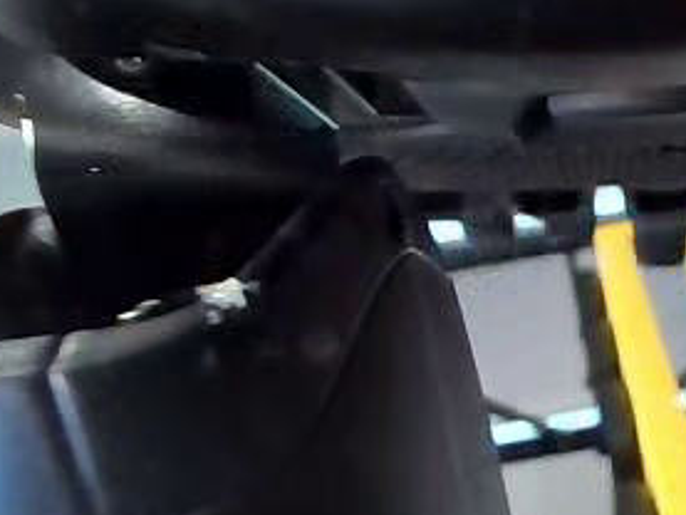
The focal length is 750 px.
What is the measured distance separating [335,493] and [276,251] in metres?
0.02

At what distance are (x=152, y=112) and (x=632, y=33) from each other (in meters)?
0.05

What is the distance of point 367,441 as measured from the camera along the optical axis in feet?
0.21

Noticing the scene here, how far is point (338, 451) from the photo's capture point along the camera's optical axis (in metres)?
0.06

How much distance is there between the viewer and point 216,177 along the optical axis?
0.255 ft

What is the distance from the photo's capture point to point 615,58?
2.43 inches

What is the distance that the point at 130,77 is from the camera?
0.08 m

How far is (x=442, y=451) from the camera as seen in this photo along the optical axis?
7.7cm

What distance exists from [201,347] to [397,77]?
0.102 ft

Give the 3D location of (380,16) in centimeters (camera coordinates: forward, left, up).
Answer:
(6.4, -0.3, 2.0)

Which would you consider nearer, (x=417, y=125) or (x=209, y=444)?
(x=209, y=444)

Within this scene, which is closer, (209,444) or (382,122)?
(209,444)

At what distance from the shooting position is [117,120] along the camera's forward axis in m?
0.08

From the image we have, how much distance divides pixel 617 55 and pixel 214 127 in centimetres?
4.0

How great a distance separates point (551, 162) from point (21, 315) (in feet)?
0.18

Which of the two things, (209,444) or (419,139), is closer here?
(209,444)

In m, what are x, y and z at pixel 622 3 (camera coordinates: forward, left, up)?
(0.059, -0.022, 0.021)

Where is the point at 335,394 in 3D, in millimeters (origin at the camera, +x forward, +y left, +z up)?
(63, 1, -11)

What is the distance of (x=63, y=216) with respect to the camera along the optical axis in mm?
82

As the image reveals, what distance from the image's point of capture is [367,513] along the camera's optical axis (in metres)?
0.06

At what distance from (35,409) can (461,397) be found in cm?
4.3
